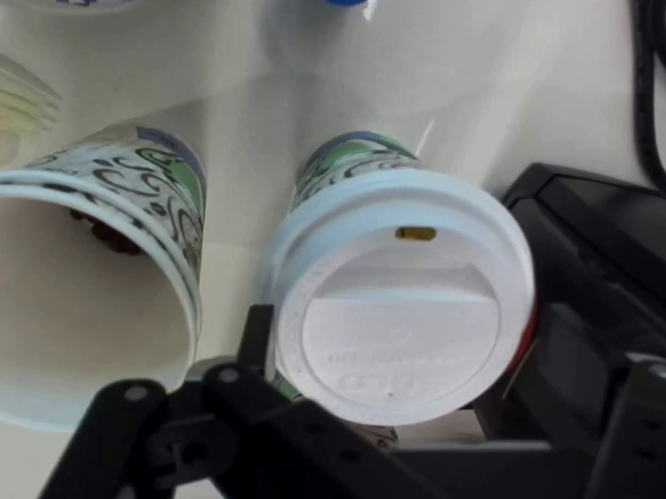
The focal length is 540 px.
Say the depth of the white lid at <403, 319>.
17.5 cm from the camera.
What is the direct line distance between the white lid at <403, 319> and the point at <199, 151>?
It's about 14.7 cm.
How far from the point at <439, 41> is the point at <178, 397>?
Best guess: 20.6 cm.
camera to the point at <178, 397> distance pls
It's 11.5 cm away.
Determine whether the point at <156, 173> is positioned at a distance of less than 12 cm from the camera.
No.
Give the depth of the point at <439, 41> relative to the camera.
I'd say 25.3 cm.
what is distance between the point at <92, 235> and the point at <397, 46>
My estimate is 17.0 cm.
